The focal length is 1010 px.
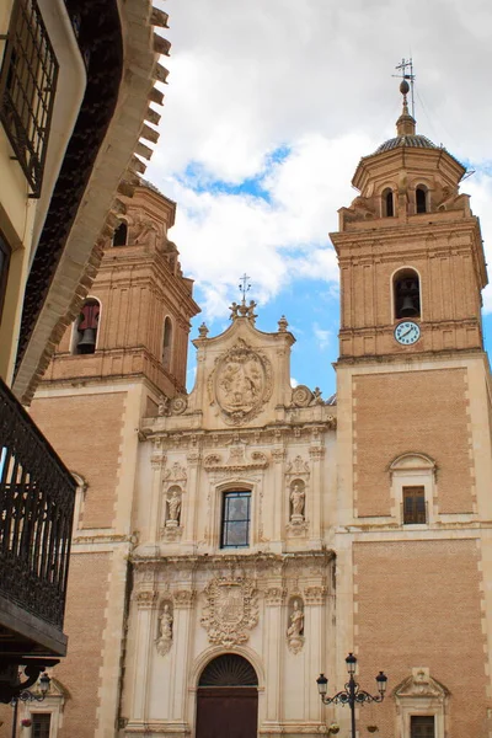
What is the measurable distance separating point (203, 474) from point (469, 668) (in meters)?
8.50

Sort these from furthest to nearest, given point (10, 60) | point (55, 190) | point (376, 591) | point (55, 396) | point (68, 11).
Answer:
1. point (55, 396)
2. point (376, 591)
3. point (55, 190)
4. point (68, 11)
5. point (10, 60)

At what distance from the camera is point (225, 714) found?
958 inches

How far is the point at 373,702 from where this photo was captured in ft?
74.2

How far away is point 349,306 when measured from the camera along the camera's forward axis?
2742cm

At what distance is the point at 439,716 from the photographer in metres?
22.2

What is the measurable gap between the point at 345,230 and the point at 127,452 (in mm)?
8616

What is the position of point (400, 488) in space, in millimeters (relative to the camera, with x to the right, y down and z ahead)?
(3761, 2922, 24719)

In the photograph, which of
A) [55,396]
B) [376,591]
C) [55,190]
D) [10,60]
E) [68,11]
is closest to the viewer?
[10,60]

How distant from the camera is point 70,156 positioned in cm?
811

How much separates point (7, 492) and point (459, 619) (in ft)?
62.1

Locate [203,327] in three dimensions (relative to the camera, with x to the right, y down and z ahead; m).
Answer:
(-1.21, -1.17, 28.84)

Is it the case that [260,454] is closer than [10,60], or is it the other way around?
[10,60]

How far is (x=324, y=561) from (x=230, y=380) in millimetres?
5867

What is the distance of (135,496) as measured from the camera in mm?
27047

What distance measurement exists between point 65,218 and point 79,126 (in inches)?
34.8

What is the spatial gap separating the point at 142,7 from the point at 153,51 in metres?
0.43

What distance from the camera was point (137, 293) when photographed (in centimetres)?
2964

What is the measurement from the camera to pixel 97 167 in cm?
856

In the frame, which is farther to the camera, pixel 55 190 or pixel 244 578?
pixel 244 578

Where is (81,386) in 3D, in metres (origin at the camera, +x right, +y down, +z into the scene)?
(-4.62, 0.50, 28.52)

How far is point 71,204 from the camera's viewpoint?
332 inches

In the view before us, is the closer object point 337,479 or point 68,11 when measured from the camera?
point 68,11
